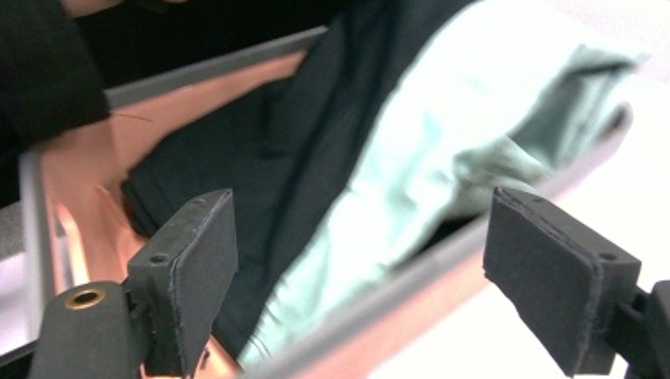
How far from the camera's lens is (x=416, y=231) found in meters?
0.154

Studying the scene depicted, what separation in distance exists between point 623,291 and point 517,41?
0.138 metres

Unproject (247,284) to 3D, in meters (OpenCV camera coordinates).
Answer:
(-0.045, 0.049, 0.196)

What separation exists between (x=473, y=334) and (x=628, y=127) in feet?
0.398

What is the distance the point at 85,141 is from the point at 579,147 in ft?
0.836

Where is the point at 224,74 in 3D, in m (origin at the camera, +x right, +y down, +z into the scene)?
(-0.071, -0.074, 0.246)

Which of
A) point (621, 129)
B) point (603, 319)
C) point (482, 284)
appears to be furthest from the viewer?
point (482, 284)

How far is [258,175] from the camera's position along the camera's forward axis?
0.748 feet

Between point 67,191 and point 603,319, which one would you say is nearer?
point 603,319

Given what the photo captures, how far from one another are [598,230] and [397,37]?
17.3 centimetres

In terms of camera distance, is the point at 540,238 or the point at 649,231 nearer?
the point at 540,238

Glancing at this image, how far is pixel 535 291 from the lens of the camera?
0.082 metres

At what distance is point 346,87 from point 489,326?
5.99 inches

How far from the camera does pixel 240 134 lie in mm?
241

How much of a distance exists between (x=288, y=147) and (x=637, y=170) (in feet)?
0.830

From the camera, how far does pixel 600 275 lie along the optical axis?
6.6 cm

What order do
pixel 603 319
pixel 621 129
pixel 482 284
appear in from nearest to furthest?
pixel 603 319
pixel 621 129
pixel 482 284

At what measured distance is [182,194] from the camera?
0.225 m

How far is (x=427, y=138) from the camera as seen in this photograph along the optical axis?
0.166 metres

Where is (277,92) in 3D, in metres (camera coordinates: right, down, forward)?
(-0.038, -0.064, 0.252)

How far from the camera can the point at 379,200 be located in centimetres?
17.2

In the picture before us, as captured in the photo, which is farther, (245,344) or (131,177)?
(131,177)

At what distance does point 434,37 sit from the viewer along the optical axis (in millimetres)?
191
